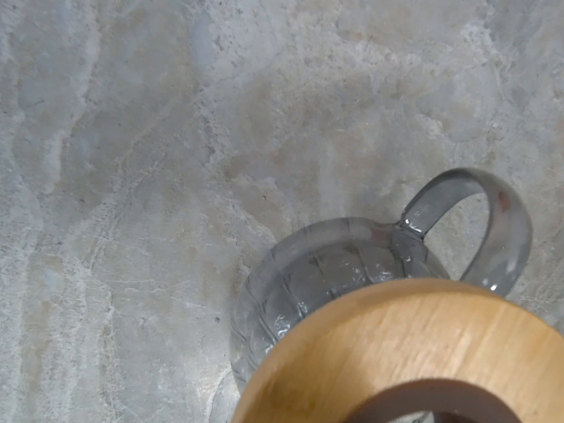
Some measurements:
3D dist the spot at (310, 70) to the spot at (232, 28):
0.04 metres
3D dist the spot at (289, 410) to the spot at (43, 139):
0.16 metres
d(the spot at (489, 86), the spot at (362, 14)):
0.07 metres
